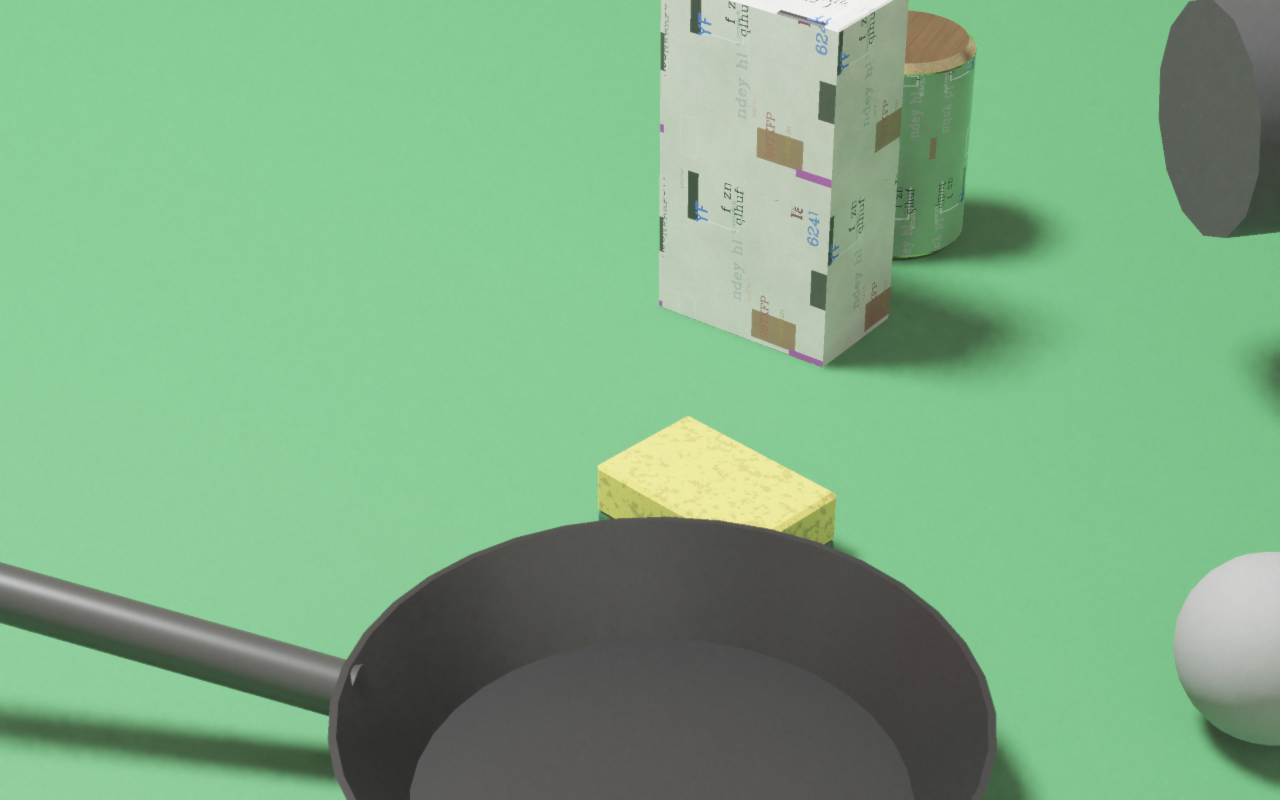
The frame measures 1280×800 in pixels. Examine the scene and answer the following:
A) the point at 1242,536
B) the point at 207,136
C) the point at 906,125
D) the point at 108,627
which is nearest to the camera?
the point at 108,627

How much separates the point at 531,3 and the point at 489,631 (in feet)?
2.197

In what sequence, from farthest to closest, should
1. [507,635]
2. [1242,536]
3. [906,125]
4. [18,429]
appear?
[906,125] → [18,429] → [1242,536] → [507,635]

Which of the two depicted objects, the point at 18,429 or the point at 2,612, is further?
the point at 18,429

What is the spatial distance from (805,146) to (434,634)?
1.011ft

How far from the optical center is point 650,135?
1.379 metres

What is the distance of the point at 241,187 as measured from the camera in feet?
4.345

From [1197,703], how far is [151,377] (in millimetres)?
516

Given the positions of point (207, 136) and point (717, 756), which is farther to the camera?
point (207, 136)

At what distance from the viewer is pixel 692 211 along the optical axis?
3.851 feet

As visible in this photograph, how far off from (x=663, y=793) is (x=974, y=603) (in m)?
0.178

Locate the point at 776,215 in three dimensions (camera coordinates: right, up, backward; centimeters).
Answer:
(6.4, 8.6, -114.2)

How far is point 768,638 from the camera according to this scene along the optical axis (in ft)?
3.194

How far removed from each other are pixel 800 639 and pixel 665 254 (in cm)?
28.8

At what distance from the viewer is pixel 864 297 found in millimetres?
1177

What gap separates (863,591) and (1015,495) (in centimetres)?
14.9

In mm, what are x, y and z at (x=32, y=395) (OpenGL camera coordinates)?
(-284, 2, -1145)

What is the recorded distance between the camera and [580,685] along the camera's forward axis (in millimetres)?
957

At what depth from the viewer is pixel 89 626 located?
0.903 meters

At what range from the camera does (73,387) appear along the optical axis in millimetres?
1151

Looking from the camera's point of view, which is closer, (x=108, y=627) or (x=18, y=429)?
(x=108, y=627)

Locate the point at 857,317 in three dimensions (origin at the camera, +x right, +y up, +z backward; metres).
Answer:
(0.105, 0.040, -1.178)

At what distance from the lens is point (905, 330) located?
119.7cm
